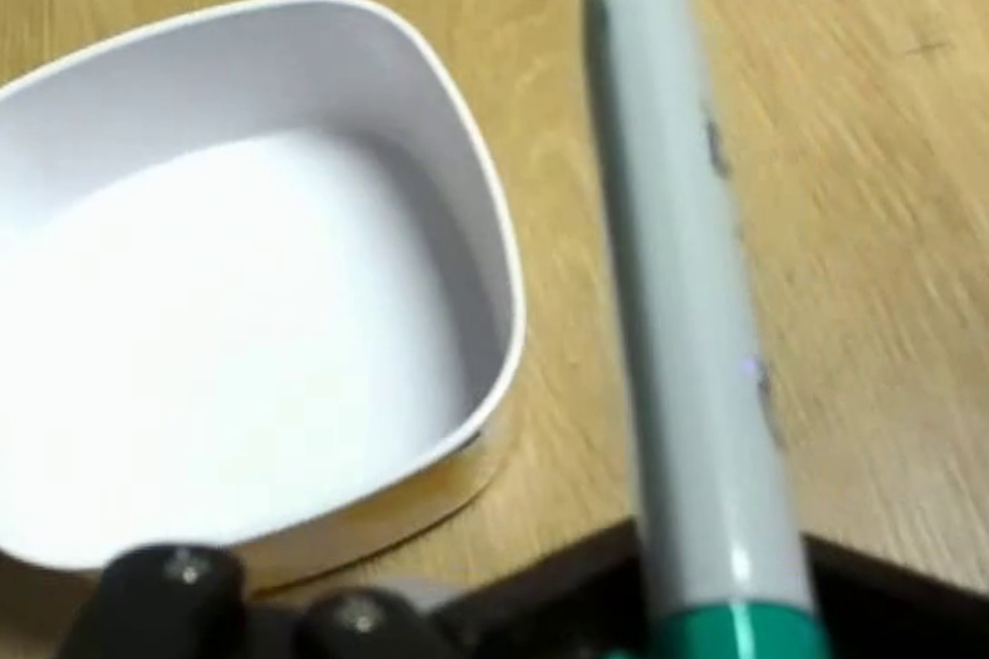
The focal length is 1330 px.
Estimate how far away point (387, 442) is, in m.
0.425
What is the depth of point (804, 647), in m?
0.127
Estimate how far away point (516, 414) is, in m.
0.423
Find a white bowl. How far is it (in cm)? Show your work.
Pixel: (218, 264)
Opposite edges: (147, 27), (281, 581)
Size in the image = sqrt((281 - 147)^2 + (581 - 27)^2) = 570 px
Physical size: about 18.0 cm
Distance from the camera = focal length * physical size / size in the image = 1330 * 18.0 / 570 = 42.0 cm
